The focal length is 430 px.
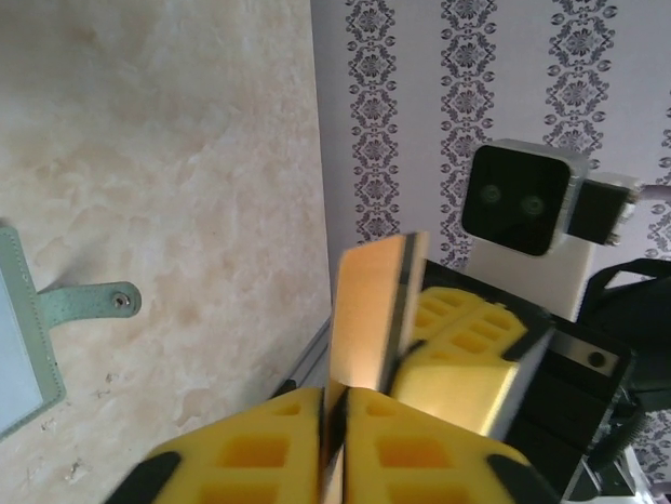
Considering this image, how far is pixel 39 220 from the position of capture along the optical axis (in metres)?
0.23

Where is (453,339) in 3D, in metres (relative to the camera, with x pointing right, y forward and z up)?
(0.037, 0.135, -0.028)

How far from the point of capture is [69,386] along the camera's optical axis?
251 millimetres

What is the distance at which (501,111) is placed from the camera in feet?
1.88

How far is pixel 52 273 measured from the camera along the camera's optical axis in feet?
0.78

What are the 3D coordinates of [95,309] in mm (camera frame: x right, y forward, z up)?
(-142, 248, -34)

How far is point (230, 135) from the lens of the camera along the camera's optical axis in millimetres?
404

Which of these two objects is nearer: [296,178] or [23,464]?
[23,464]

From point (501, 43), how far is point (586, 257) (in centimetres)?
48.1

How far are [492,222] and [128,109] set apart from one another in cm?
24.8

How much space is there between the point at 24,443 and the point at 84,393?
1.59 inches

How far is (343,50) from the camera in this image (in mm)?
613

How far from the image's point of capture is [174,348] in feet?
1.11

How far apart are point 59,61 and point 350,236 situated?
49.5 cm

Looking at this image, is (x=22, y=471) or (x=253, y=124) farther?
(x=253, y=124)

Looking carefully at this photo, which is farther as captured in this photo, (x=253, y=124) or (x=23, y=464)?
(x=253, y=124)

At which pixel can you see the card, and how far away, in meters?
(372, 315), 0.093 meters

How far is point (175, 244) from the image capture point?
0.34 m
